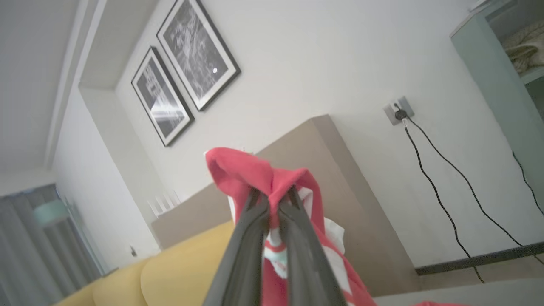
Input: In this image, which is closer: point [191, 201] or point [180, 162]? Reply in plain English.
Output: point [191, 201]
Input: In this image, which is closer: point [137, 195] or point [224, 83]? Reply in plain English.
Output: point [224, 83]
Input: In this image, which is closer: point [49, 185] or point [195, 206]? Reply in plain English.
Output: point [195, 206]
Input: Point [195, 206] to point [224, 83], how far? Reply in plain English.
Output: ~0.75 metres
Input: Depth of point [86, 36] from the viewer? Reply in plain English.
Output: About 1.35 metres from the camera.
Input: Between point [137, 195] and point [86, 36], what's the distance? Reply in plain English.
Output: Roughly 1.17 metres.
